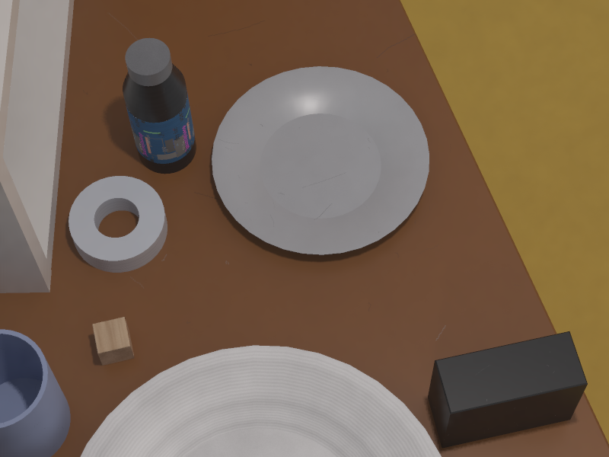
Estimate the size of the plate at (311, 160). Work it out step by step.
Actual span ~ 15.7 cm
Endpoints: (212, 160), (428, 160)
Span in the image = 428 - 212 = 216 px
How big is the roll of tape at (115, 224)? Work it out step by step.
Actual span ~ 6.7 cm
Endpoints: (73, 239), (164, 208)
Span in the image = sqrt((164 - 73)**2 + (239 - 208)**2) = 96 px
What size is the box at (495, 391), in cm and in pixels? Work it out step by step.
Actual span ~ 10.5 cm
Endpoints: (430, 406), (583, 372)
Span in the image = sqrt((583 - 430)**2 + (406 - 372)**2) = 157 px
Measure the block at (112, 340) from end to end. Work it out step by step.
Actual span ~ 2.8 cm
Endpoints: (108, 321), (117, 361)
Span in the image = sqrt((117 - 108)**2 + (361 - 321)**2) = 41 px
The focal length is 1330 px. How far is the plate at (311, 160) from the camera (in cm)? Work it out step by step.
Distance from the camera = focal length * actual span / span in the image = 1330 * 15.7 / 216 = 96.7 cm
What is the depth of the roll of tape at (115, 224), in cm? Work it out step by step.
Distance from the camera = focal length * actual span / span in the image = 1330 * 6.7 / 96 = 92.8 cm
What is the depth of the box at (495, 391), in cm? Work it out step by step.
Distance from the camera = focal length * actual span / span in the image = 1330 * 10.5 / 157 = 88.9 cm
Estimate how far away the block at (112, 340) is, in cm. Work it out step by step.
Distance from the camera = focal length * actual span / span in the image = 1330 * 2.8 / 41 = 90.8 cm
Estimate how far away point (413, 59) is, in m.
1.020
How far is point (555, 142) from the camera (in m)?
1.829
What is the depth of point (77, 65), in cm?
102.2
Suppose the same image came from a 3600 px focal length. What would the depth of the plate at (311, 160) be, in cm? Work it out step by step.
Distance from the camera = focal length * actual span / span in the image = 3600 * 15.7 / 216 = 261.7 cm
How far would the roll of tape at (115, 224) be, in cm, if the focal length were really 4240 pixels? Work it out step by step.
Distance from the camera = focal length * actual span / span in the image = 4240 * 6.7 / 96 = 295.9 cm
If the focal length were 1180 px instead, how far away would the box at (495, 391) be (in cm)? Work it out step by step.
Distance from the camera = focal length * actual span / span in the image = 1180 * 10.5 / 157 = 78.9 cm
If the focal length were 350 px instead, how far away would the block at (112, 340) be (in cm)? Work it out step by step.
Distance from the camera = focal length * actual span / span in the image = 350 * 2.8 / 41 = 23.9 cm
